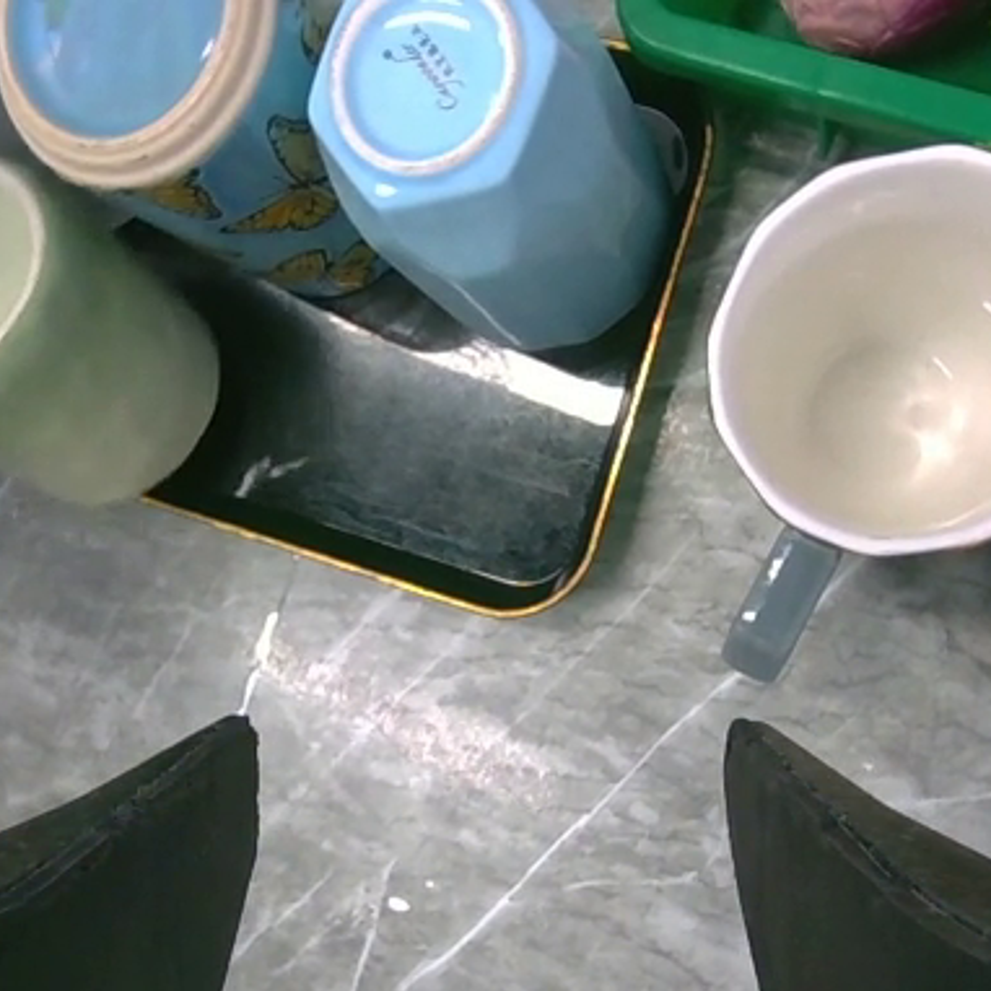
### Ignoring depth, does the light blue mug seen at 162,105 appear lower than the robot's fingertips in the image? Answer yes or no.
No

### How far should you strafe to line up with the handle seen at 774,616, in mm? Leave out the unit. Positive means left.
-61

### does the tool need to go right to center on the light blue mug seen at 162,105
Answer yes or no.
No

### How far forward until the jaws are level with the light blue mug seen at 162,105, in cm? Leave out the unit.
17.3

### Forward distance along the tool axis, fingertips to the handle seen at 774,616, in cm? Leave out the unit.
6.7

